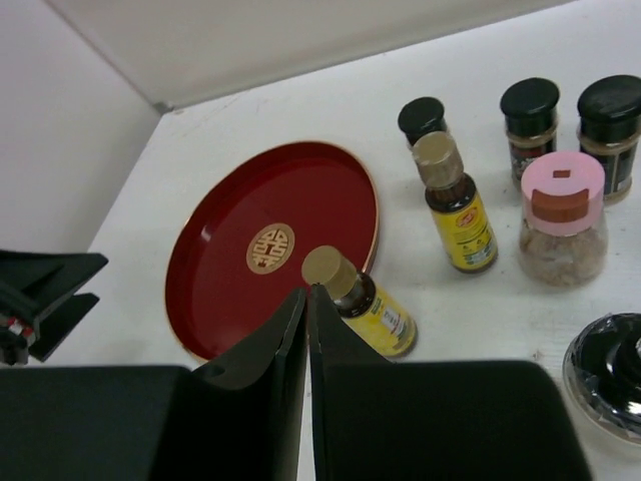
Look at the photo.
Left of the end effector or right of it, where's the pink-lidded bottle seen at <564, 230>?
right

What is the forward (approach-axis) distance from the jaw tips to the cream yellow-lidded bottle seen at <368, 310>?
6.0 cm

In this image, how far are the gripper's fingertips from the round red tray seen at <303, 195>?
36.8 cm

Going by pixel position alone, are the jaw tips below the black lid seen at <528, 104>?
yep

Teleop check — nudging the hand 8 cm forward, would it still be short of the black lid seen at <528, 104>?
yep

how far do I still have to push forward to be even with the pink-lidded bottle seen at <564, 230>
8.9 cm

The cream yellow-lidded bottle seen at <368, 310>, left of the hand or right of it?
right

